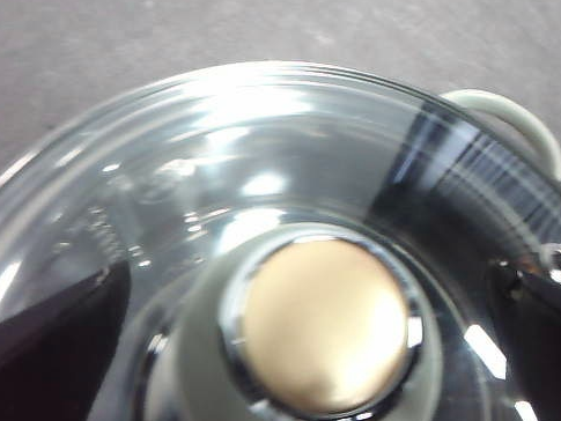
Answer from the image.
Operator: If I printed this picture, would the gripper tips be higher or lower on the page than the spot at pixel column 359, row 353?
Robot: Higher
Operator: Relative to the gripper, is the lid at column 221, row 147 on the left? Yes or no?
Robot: Yes
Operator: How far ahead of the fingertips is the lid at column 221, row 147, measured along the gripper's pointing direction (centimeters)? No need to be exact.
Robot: Approx. 10 centimeters
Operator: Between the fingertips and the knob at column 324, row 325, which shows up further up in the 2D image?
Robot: The fingertips
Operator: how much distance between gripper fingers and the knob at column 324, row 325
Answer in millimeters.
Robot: Approx. 14 millimeters
